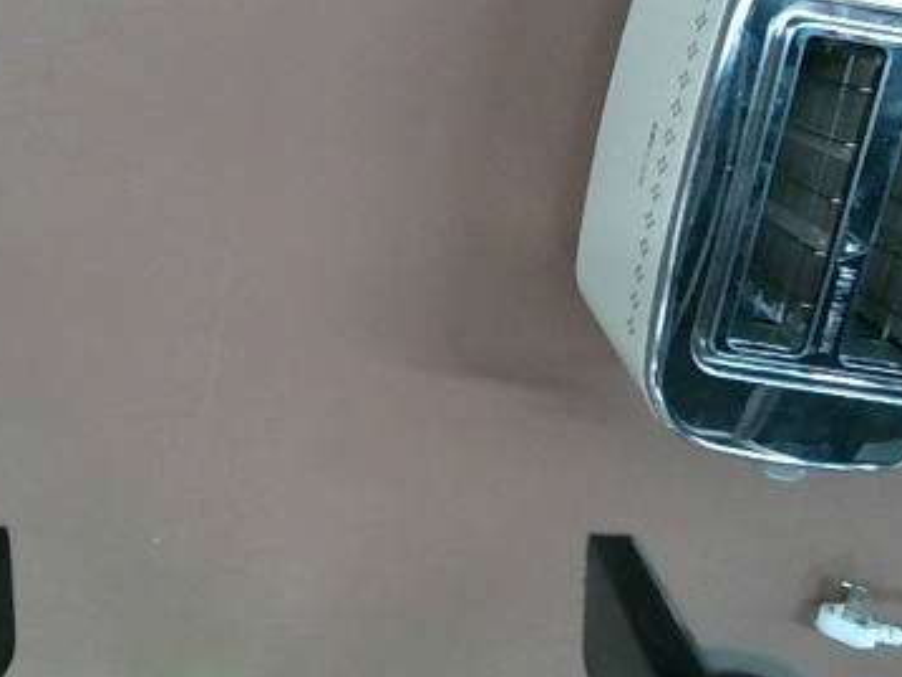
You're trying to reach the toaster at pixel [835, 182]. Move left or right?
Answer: Right, no doubt.
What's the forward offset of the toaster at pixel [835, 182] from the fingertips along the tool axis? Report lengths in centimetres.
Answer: 26.6 cm forward.
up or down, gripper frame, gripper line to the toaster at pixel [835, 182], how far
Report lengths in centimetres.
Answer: Looks like 3.7 cm up.
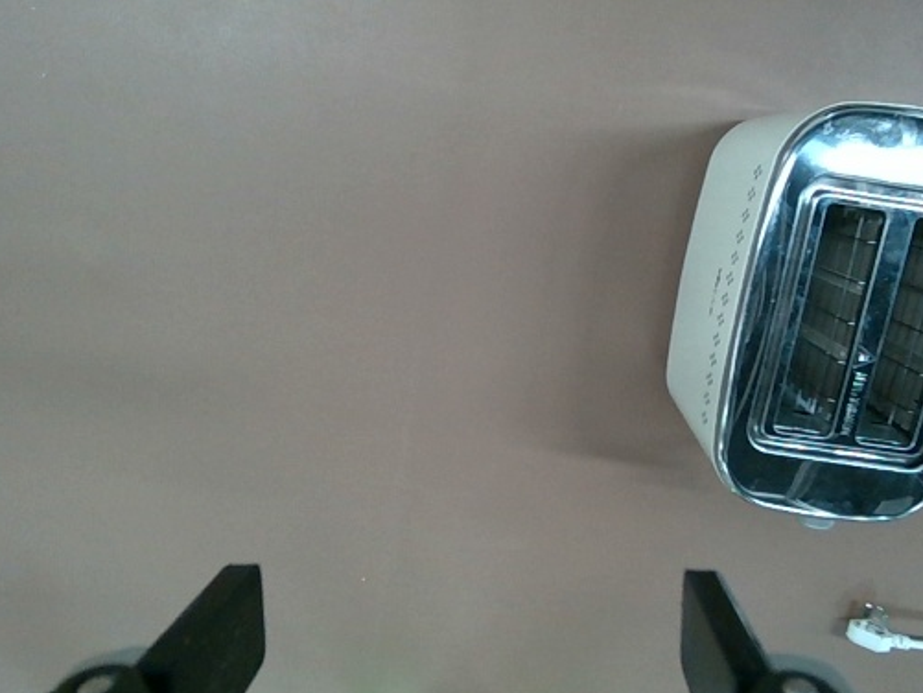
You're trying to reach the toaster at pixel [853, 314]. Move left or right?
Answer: Right, no doubt.
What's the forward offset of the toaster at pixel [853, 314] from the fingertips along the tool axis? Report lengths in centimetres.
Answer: 26.7 cm forward.
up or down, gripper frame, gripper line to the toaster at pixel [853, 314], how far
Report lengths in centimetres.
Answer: Looks like 3.6 cm up.
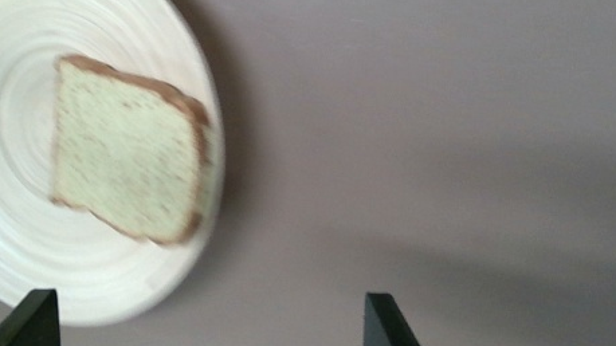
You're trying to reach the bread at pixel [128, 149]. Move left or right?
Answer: Left, no doubt.
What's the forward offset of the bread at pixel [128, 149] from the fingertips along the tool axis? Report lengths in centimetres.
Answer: 19.0 cm forward.
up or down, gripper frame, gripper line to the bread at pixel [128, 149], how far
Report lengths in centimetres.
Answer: Looks like 1.5 cm up.
